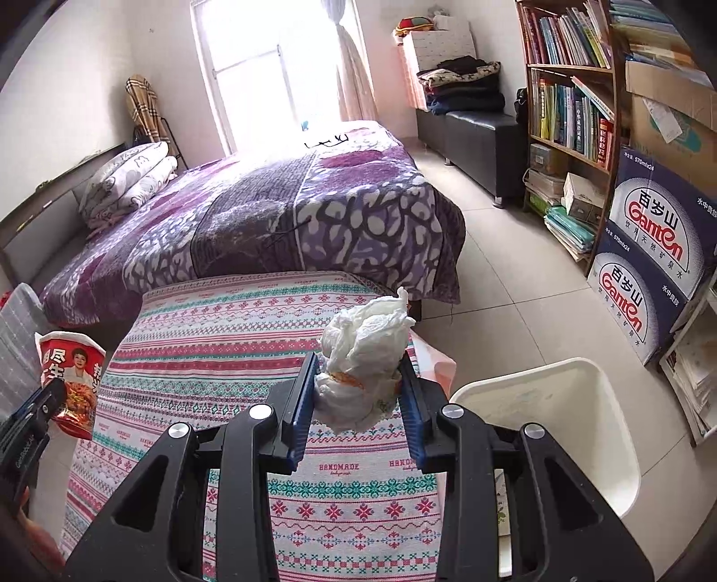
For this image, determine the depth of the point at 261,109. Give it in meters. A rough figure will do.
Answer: 2.04 m
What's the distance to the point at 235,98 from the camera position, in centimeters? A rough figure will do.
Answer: 192 cm
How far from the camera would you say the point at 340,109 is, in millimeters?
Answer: 1950 mm
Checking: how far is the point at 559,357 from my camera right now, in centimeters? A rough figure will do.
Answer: 53 cm
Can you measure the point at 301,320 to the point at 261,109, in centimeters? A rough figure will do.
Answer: 252 cm
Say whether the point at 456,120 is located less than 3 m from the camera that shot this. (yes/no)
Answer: yes
